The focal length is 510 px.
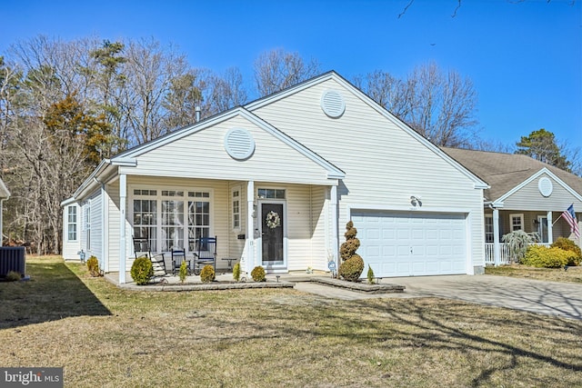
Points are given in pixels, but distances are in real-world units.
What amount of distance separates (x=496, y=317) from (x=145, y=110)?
1095 inches

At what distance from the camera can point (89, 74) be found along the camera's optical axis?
30.9 m

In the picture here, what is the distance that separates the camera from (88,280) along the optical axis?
43.4ft

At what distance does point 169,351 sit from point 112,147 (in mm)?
26446

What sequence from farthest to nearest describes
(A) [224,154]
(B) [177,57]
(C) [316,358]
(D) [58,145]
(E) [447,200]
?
(B) [177,57] → (D) [58,145] → (E) [447,200] → (A) [224,154] → (C) [316,358]

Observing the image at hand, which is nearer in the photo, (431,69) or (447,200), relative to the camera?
(447,200)

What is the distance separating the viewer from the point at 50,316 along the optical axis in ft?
26.0

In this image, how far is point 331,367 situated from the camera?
5418 mm

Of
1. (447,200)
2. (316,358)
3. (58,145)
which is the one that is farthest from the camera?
(58,145)

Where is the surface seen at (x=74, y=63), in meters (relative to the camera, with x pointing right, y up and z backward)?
(-13.03, 7.87, -30.53)

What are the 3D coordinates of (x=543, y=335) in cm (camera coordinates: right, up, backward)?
(350, -197, -704)

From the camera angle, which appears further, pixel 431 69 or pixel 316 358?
pixel 431 69

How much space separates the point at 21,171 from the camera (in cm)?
2670

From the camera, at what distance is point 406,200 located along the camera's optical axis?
16438 mm

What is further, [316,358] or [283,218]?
[283,218]

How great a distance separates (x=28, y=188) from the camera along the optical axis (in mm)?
26078

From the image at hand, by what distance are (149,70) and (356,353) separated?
3027 centimetres

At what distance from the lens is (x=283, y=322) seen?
7.81m

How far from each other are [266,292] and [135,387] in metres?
6.88

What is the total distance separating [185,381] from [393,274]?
1182cm

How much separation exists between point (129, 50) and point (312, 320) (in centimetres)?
2942

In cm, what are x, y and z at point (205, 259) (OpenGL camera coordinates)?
(-231, -178, -1380)

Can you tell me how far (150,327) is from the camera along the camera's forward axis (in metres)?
7.26
